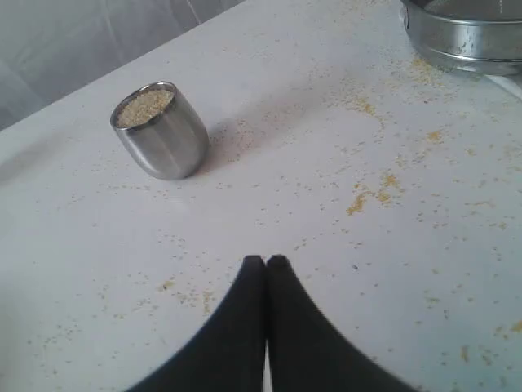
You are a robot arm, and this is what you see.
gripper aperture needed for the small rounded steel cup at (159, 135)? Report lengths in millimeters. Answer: 70 mm or so.
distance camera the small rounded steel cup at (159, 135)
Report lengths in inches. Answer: 13.6 in, roughly.
